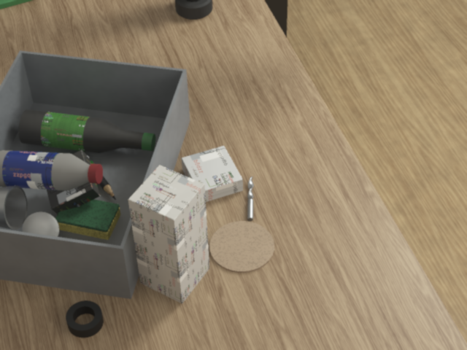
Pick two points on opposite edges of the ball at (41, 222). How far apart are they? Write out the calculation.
Actual span ~ 5.1 cm
Edge pixels: (24, 220), (58, 225)
Apparent span = sqrt((58 - 24)**2 + (225 - 220)**2) = 34 px
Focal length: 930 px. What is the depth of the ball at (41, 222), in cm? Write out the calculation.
Depth = focal length * actual span / apparent span = 930 * 5.1 / 34 = 139.5 cm
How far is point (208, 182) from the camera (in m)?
1.528
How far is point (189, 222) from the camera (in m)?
1.306
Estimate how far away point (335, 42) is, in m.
3.263
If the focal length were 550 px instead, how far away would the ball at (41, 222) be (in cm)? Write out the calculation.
Depth = focal length * actual span / apparent span = 550 * 5.1 / 34 = 82.5 cm
